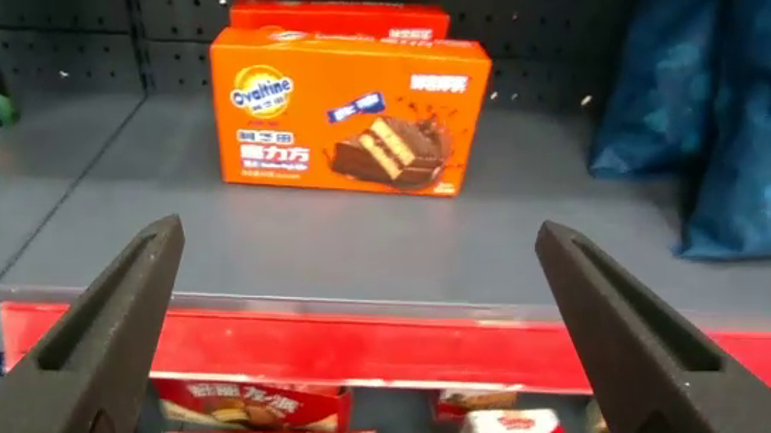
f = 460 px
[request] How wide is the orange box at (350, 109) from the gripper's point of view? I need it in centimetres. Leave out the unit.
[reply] 11.0
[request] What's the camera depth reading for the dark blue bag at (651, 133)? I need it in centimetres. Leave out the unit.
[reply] 37.4
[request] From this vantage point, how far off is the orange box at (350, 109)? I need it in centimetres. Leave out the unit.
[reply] 33.3
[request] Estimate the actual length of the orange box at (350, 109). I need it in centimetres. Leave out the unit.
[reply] 18.9
